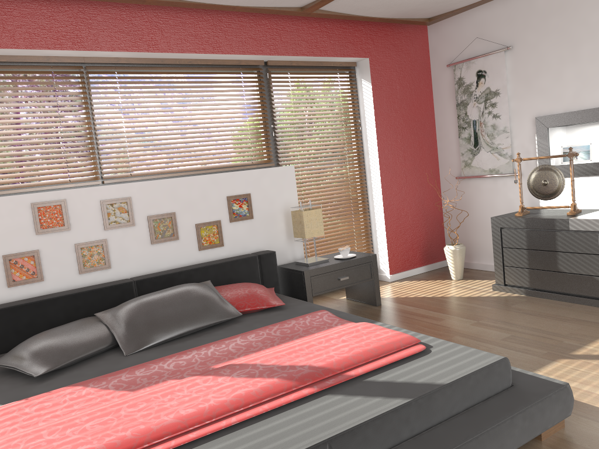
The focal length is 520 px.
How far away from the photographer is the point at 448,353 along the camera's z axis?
2225 mm

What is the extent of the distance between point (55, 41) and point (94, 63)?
35 cm

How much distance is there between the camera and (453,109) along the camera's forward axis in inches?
198

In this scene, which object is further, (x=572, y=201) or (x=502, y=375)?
(x=572, y=201)

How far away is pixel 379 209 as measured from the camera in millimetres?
4952

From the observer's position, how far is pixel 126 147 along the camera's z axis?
12.4 ft

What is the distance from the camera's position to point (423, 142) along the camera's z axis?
203 inches

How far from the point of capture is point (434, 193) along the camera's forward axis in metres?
5.27

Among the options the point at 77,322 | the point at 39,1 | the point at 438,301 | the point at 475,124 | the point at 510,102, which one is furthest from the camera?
the point at 475,124

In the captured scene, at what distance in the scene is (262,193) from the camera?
4084 mm

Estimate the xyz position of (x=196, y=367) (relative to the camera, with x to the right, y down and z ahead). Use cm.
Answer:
(-46, 64, 232)

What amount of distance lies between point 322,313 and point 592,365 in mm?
1411

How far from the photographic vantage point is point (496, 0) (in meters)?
4.48

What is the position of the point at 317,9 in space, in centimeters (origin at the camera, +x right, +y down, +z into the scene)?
(14, -169, 408)

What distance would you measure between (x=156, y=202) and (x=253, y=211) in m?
0.77

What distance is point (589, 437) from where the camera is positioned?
202 cm

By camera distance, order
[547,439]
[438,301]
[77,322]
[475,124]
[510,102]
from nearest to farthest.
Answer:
[547,439], [77,322], [438,301], [510,102], [475,124]

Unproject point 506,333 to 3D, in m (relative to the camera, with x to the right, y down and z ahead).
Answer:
(1.30, 0.68, 3.25)

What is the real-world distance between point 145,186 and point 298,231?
3.90 ft

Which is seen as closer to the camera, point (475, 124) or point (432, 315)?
point (432, 315)

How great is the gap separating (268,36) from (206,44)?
0.56 metres

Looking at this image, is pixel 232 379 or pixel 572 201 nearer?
pixel 232 379

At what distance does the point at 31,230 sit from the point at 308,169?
7.58 ft
